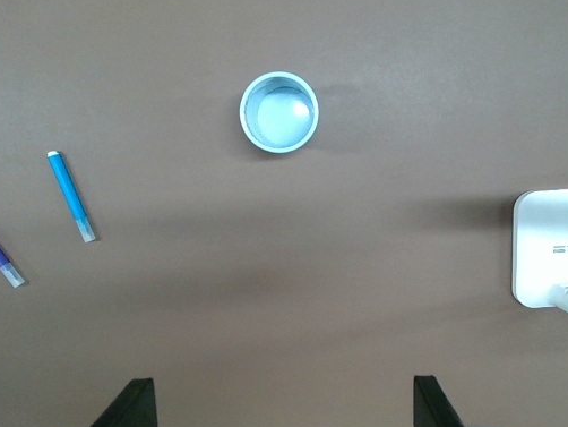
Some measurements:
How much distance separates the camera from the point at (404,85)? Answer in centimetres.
57.5 cm

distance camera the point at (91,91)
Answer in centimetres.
60.8 cm

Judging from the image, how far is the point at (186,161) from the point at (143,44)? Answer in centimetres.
16.0 cm

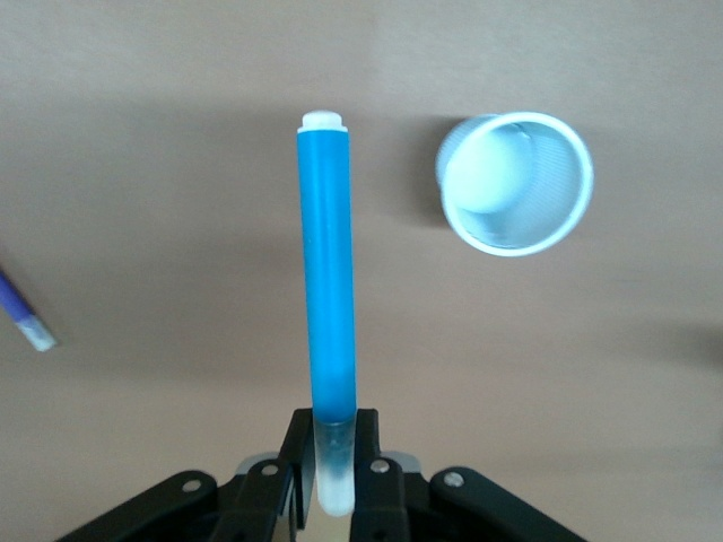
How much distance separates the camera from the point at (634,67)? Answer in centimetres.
32.4 cm

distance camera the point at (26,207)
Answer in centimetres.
38.8 cm

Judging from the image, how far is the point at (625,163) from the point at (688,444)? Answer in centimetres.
31.7 cm

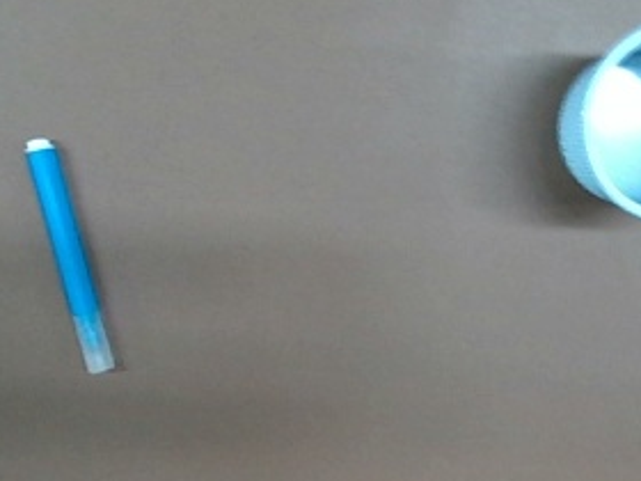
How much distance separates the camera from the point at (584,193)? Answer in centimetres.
48.6 cm

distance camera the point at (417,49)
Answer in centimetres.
48.7 cm

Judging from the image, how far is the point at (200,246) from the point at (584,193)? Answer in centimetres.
21.6 cm

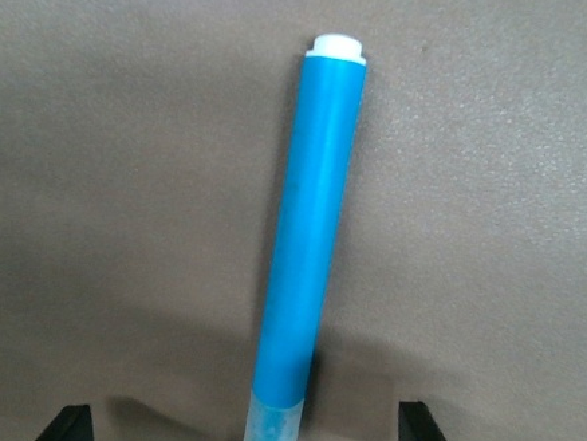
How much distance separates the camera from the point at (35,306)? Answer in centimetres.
14.7 cm

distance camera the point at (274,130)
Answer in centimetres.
13.7 cm

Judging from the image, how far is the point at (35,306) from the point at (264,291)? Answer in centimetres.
6.6 cm

